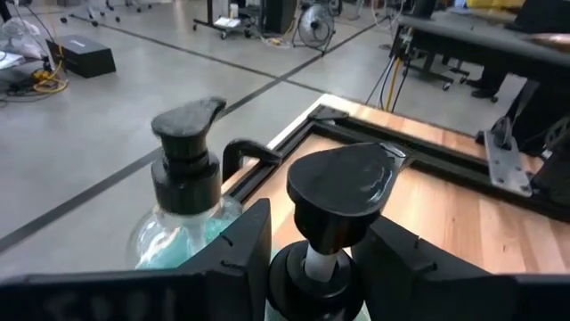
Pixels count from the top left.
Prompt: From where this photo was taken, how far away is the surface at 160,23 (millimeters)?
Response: 3935

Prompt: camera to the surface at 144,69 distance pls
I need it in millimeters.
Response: 2673

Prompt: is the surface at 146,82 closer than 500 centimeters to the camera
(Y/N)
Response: Y

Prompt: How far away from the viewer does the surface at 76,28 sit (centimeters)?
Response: 331.5

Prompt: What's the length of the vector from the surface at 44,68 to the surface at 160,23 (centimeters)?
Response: 203.3

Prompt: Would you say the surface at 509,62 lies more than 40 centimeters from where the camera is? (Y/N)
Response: Y

